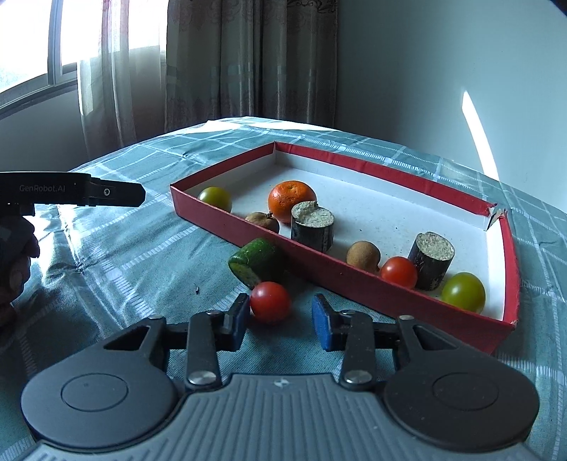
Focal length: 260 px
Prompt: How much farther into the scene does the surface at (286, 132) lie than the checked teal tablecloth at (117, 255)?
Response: 32.4 centimeters.

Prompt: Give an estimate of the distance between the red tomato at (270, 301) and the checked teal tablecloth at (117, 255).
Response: 15.6 centimeters.

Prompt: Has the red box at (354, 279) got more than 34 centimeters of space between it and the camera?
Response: No.

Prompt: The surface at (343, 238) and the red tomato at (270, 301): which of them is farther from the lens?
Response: The surface at (343, 238).

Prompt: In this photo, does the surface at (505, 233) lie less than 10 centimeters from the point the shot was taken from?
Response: No.

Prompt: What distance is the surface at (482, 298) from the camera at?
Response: 14.0 centimeters.

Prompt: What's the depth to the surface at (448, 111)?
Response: 82.4 centimeters.

